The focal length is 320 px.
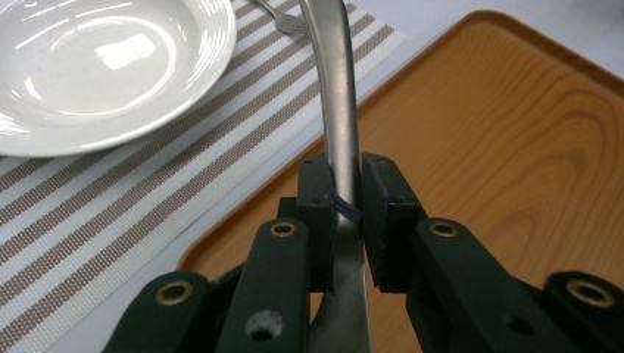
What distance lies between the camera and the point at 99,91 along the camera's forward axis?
0.789ft

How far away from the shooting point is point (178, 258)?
0.645 ft

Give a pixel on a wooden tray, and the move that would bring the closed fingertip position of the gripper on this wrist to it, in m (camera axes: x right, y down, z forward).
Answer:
[515, 133], offset (0.155, -0.037, 0.146)

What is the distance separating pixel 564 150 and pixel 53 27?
425 millimetres

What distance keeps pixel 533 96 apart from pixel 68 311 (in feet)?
1.23

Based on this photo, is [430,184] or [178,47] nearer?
[430,184]

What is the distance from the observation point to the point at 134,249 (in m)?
0.20

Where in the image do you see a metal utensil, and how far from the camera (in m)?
(337, 88), 0.095 m

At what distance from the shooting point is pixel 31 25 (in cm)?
25.2

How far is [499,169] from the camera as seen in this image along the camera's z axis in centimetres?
24.0

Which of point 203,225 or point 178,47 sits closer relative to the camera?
point 203,225

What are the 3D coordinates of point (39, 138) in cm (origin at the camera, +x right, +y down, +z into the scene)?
(-16.4, -2.3, 19.0)

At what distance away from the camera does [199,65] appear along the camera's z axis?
23.1 centimetres

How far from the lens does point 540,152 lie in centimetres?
25.1

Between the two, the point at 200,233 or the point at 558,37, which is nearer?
the point at 200,233

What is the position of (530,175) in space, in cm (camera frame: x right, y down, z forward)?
(16.5, -0.1, 24.0)

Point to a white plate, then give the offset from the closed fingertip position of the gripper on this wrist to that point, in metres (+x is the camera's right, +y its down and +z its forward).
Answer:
(96, 66), offset (-0.181, -0.089, 0.140)

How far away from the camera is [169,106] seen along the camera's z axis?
207 mm

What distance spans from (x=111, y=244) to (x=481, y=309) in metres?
0.21

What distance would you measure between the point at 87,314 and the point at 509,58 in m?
0.38
